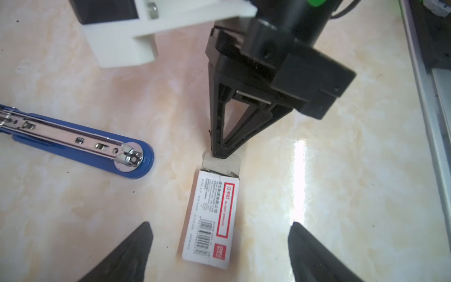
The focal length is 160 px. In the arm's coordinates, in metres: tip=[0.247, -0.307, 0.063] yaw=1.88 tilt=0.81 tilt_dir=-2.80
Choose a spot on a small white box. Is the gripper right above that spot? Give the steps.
Small white box: at (207, 247)
Where the gripper would land: (220, 221)
Gap right in the picture ≈ -0.011 m
Gap up in the picture ≈ -0.019 m
Picture right, in the arm's axes = (cos(yaw), sin(yaw)) = (cos(1.88), sin(1.88)) = (-0.304, 0.953)
Picture up, in the arm's axes = (-sin(yaw), cos(yaw)) = (-0.953, -0.304)
Move = gap right × picture right + gap up × picture up = -0.011 × (-0.304, 0.953) + (-0.019) × (-0.953, -0.304) = (0.021, -0.005) m
Target = tip + move = (0.247, -0.307) + (0.021, -0.005) = (0.268, -0.312) m
Length of the move = √(0.021² + (-0.005)²) = 0.022 m
Lined up (within 0.02 m)? 0.022 ≥ 0.02, so no
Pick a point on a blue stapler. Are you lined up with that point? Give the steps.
Blue stapler: at (121, 155)
Where the gripper would land: (220, 221)
Gap right in the picture ≈ -0.086 m
Gap up in the picture ≈ 0.052 m
Picture right, in the arm's axes = (cos(yaw), sin(yaw)) = (cos(1.88), sin(1.88)) = (-0.304, 0.953)
Picture up, in the arm's axes = (-sin(yaw), cos(yaw)) = (-0.953, -0.304)
Move = gap right × picture right + gap up × picture up = -0.086 × (-0.304, 0.953) + 0.052 × (-0.953, -0.304) = (-0.023, -0.098) m
Target = tip + move = (0.247, -0.307) + (-0.023, -0.098) = (0.224, -0.405) m
Length of the move = √((-0.023)² + (-0.098)²) = 0.101 m
Lined up (within 0.02 m)? 0.101 ≥ 0.02, so no
